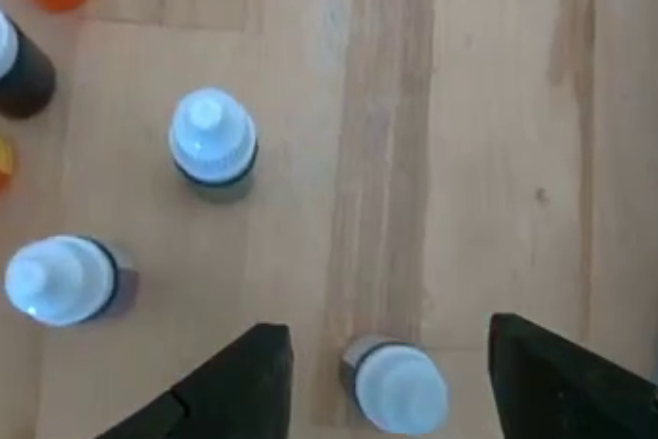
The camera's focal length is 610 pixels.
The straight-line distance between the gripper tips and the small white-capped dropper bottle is 1.5 cm.
